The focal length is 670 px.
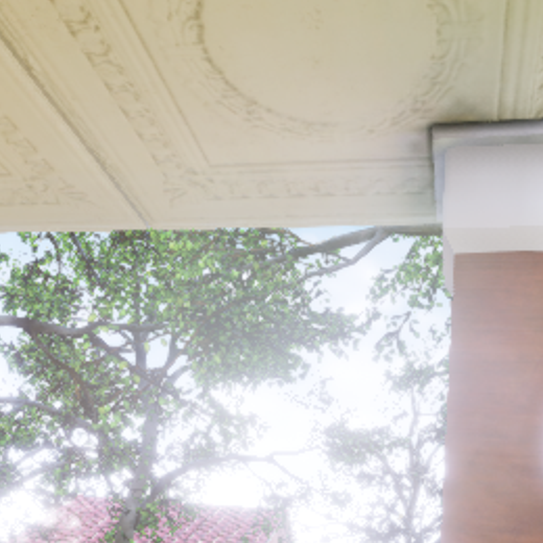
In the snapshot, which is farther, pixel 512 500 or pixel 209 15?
pixel 209 15

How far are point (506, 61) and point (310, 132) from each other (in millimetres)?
360

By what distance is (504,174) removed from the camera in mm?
1158

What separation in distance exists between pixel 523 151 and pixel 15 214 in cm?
115

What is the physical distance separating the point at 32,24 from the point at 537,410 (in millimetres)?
980

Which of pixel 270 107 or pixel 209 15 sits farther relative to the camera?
pixel 270 107

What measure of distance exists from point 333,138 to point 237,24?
0.28 meters

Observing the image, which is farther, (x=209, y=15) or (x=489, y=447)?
(x=209, y=15)

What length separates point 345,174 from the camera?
1376 mm

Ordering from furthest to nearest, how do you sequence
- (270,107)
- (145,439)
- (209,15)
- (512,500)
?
(145,439), (270,107), (209,15), (512,500)

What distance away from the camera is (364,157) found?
1.32 meters

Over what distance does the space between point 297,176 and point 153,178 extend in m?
0.31

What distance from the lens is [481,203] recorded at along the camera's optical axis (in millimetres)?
1142

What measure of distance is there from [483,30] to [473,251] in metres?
0.32

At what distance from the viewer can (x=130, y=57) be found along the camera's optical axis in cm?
120

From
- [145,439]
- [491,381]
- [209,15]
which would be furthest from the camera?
[145,439]

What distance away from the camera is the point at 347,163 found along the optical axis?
53.0 inches

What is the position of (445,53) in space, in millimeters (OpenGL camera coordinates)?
(271, 316, -1087)

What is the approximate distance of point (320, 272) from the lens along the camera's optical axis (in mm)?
10063

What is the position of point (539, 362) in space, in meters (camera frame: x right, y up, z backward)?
(0.42, -0.14, -1.00)

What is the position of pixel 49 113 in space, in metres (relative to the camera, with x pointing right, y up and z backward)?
(-0.40, 0.27, -1.35)

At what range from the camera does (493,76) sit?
111cm

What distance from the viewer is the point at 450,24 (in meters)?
1.04
